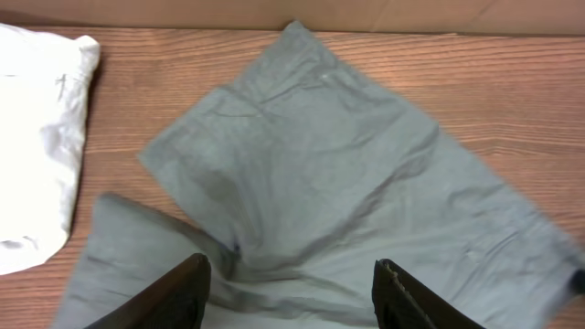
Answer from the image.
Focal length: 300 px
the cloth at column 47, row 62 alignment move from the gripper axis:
left 26cm and up 3cm
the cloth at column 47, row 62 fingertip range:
36cm
